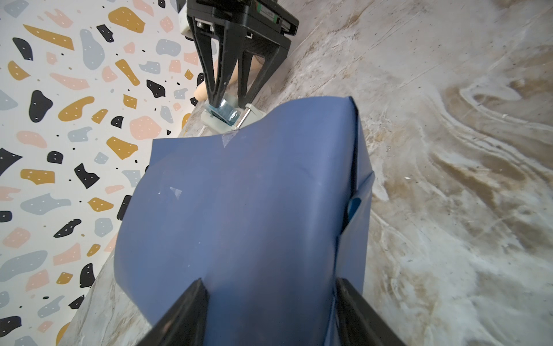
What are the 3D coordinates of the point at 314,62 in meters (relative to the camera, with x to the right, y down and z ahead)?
(0.058, -0.154, 0.264)

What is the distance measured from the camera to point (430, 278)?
0.357 feet

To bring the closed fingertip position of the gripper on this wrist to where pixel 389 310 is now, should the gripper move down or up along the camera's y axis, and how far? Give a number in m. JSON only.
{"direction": "down", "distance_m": 0.018}

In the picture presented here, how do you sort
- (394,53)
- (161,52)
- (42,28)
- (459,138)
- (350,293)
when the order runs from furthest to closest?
(161,52)
(42,28)
(394,53)
(459,138)
(350,293)

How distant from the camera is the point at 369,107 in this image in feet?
0.594

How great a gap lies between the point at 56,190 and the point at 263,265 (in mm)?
499

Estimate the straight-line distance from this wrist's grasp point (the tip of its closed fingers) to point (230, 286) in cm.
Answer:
2.0

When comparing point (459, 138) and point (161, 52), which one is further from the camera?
point (161, 52)

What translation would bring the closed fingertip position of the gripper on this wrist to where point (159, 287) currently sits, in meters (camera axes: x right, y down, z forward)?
(-0.074, 0.014, 0.035)

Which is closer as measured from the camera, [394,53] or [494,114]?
[494,114]

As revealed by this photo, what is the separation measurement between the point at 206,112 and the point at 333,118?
9.04 inches

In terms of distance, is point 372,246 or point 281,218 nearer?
point 281,218

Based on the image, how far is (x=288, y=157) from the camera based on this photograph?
0.322ft

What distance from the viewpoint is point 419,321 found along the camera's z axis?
4.10 inches

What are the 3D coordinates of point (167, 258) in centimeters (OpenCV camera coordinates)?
(-7.4, 4.9, 13.6)

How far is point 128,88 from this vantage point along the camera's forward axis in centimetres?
42.7

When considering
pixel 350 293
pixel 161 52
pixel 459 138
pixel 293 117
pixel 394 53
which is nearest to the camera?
pixel 350 293

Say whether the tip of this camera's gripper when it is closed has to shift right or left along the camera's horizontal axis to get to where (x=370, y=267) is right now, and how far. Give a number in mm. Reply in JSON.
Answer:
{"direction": "right", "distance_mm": 65}

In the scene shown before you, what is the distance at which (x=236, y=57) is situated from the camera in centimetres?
18.2

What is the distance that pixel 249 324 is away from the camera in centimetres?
7.7

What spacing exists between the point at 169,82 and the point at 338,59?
1.405 feet

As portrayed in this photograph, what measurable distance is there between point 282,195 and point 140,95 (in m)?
0.505

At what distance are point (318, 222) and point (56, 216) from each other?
1.725ft

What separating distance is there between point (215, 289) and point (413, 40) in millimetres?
255

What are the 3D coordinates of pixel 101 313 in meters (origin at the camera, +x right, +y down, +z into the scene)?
(-0.283, 0.200, 0.318)

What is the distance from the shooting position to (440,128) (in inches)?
5.44

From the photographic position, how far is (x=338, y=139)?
0.093 meters
